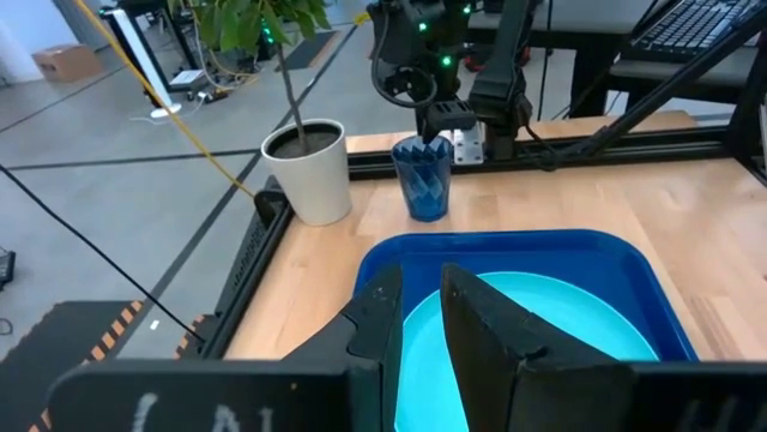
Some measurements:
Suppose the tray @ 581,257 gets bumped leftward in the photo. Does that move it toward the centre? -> Yes.
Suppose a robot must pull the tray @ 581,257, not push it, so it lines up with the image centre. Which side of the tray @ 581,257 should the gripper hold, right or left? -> Left.
